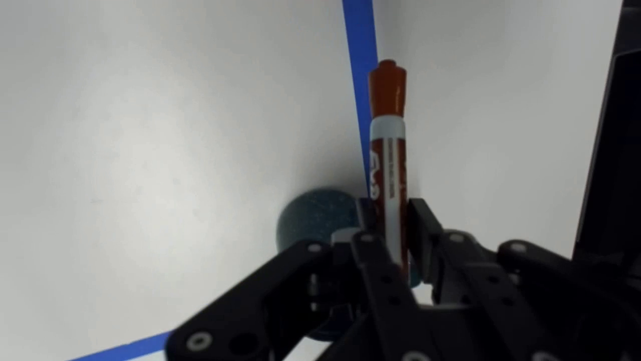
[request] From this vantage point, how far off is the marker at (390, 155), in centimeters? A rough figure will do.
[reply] 17 cm.
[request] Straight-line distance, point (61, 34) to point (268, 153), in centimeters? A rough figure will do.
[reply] 17 cm.
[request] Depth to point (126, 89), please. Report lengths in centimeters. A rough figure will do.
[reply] 27 cm.
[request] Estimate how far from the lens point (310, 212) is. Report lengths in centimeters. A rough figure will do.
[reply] 33 cm.
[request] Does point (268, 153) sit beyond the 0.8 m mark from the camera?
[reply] No.
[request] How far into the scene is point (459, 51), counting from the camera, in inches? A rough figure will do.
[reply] 13 in.
